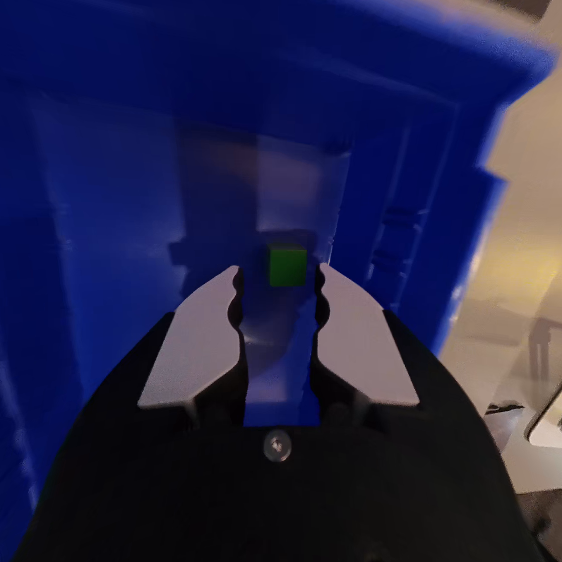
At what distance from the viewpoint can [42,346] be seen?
14.3 centimetres

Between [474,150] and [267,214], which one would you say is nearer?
[474,150]

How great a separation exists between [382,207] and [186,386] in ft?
0.42

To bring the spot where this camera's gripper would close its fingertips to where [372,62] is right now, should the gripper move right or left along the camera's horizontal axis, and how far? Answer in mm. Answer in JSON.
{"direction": "right", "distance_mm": 31}

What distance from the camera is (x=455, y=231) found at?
3.74 inches

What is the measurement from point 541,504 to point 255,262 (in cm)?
335.7

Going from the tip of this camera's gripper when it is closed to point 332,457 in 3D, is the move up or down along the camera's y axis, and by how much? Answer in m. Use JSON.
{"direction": "down", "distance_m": 0.042}

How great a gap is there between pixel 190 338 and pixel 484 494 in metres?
0.08

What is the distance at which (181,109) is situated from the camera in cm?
12.8

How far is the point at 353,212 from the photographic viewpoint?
16.0cm

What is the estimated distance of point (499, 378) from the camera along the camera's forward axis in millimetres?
275

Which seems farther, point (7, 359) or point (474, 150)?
point (7, 359)

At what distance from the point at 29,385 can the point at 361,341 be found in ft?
0.62

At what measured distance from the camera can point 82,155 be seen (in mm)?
138

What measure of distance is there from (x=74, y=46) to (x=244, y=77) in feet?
0.21

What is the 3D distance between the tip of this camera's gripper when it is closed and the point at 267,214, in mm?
48

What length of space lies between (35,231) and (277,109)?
148 millimetres

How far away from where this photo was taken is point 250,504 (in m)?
0.04

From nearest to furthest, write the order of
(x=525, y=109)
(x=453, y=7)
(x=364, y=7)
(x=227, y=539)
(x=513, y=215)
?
(x=227, y=539) < (x=364, y=7) < (x=453, y=7) < (x=525, y=109) < (x=513, y=215)

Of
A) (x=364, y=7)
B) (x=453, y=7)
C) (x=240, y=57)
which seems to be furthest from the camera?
(x=453, y=7)

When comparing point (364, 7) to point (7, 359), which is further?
point (7, 359)

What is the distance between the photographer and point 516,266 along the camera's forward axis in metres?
0.23

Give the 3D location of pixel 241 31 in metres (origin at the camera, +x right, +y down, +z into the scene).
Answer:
(-0.012, -0.076, 0.072)

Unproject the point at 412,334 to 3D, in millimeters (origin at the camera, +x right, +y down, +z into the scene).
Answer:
(46, 19, 83)

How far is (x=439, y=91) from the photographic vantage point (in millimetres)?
87

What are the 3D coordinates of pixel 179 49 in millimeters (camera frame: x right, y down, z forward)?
(-36, -81, 83)

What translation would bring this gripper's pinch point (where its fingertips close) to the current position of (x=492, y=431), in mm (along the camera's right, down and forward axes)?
(323, 235, 213)
